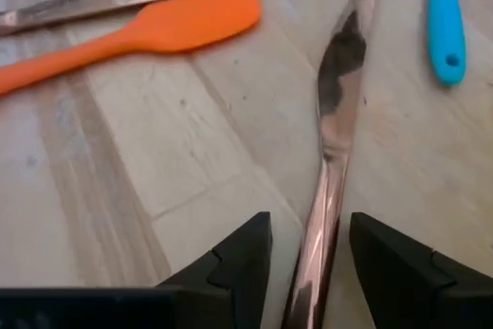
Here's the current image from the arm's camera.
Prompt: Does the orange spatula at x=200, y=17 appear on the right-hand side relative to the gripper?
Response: no

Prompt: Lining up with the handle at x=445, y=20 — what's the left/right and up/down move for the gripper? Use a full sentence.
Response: To face the handle at x=445, y=20 head-on, the hand should translate 65 mm right and 72 mm up.

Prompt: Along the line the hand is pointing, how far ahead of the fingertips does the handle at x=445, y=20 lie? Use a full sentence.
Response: The along-axis distance from the fingertips to the handle at x=445, y=20 works out to 60 mm.

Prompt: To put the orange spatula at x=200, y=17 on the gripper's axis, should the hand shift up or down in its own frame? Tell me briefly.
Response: You'd move up.

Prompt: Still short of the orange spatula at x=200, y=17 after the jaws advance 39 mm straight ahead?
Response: yes

